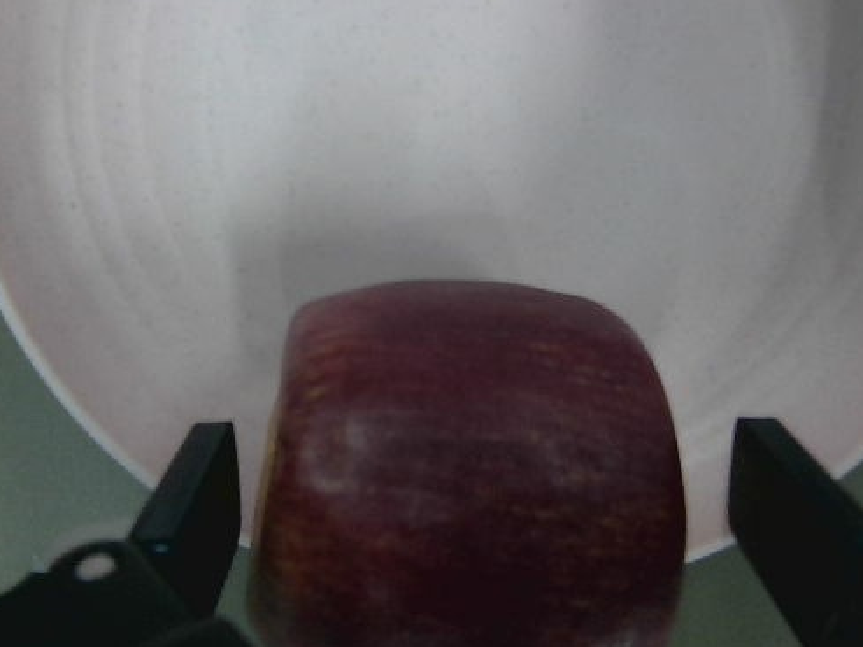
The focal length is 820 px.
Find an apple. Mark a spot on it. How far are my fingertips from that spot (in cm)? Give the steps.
Where the fingertips would meet: pixel (481, 443), depth ≈ 15.9 cm
Apple: pixel (472, 502), depth ≈ 11.2 cm
Ahead = object depth - fingertip depth = 11.2 - 15.9 = -4.7 cm
Right of the fingertips ≈ -0.5 cm
Down from the fingertips ≈ -0.3 cm
Total distance = sqrt(ahead^2 + right^2 + down^2) = sqrt((-4.7)^2 + (-0.5)^2 + (-0.3)^2) = 4.7 cm
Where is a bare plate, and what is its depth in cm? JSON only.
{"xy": [265, 71], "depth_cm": 16.2}
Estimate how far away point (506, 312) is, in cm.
13.5
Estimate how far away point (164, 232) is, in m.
0.17
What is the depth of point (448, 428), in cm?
11.6
